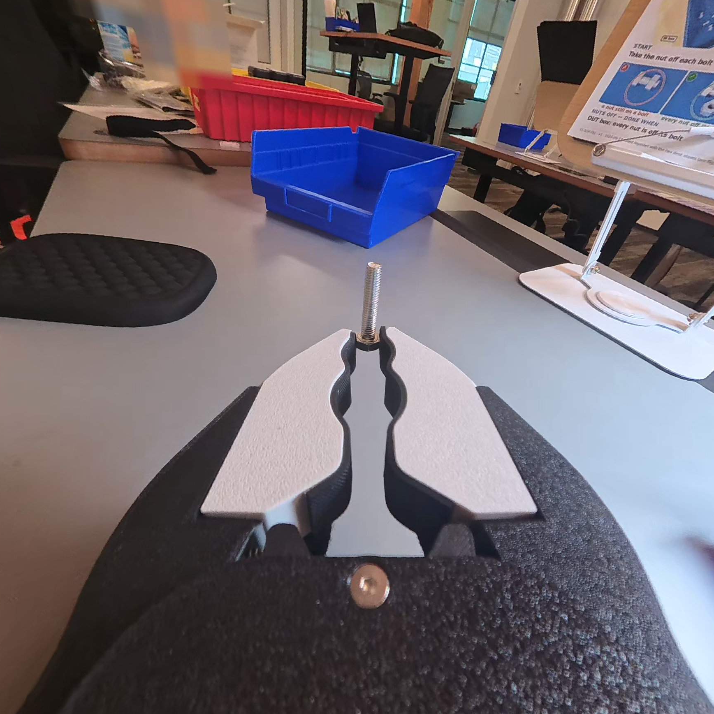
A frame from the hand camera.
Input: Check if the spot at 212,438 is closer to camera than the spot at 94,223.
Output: yes
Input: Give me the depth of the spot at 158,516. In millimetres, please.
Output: 65 millimetres
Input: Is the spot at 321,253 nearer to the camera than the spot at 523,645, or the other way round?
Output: the spot at 523,645
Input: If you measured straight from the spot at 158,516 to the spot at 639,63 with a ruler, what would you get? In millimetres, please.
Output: 532 millimetres
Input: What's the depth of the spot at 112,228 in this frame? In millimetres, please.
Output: 406 millimetres
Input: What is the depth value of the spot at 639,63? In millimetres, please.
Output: 324 millimetres
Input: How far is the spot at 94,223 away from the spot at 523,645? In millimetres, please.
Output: 534 millimetres
